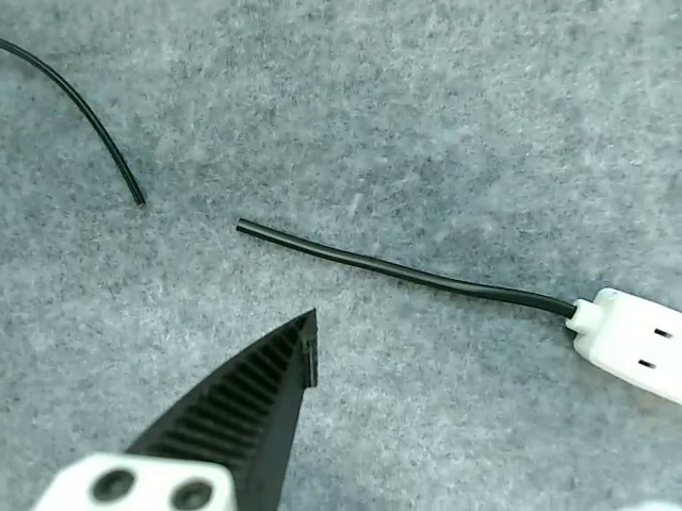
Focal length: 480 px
Prompt: Give me the direct distance from the corded socket at <634, 345> to the surface at <487, 227>.
Response: 6.4 cm.

Prompt: Between the surface at <21, 273> and the corded socket at <634, 345>, which is further from where the shot was taken?
Response: The surface at <21, 273>.

Prompt: how far the surface at <614, 448> from the surface at <375, 192>
Response: 13.7 cm.

Prompt: What is the depth value of the surface at <340, 273>?
Response: 18.8 cm.

Prompt: Find the depth of the surface at <607, 146>.
Response: 17.5 cm.

Prompt: How far into the scene is the surface at <375, 192>, counting from the camera?
Response: 18.4 cm.

